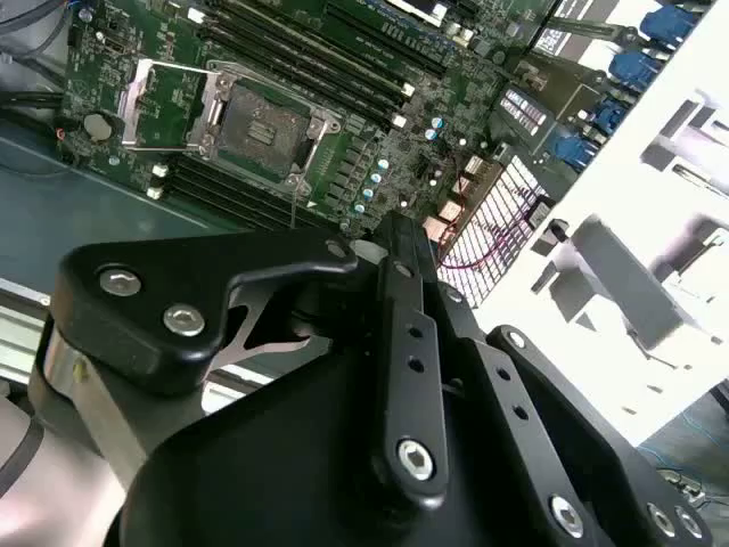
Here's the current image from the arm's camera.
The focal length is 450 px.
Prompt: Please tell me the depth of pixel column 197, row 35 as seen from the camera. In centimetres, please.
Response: That's 30.4 centimetres.

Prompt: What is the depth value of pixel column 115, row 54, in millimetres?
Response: That's 315 millimetres.

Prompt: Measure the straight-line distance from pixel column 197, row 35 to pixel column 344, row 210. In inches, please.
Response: Straight line: 6.3 inches.

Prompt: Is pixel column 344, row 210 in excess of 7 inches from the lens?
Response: Yes

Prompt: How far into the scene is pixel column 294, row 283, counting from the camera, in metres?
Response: I'd estimate 0.102 metres.

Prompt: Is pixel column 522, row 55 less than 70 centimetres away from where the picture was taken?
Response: Yes

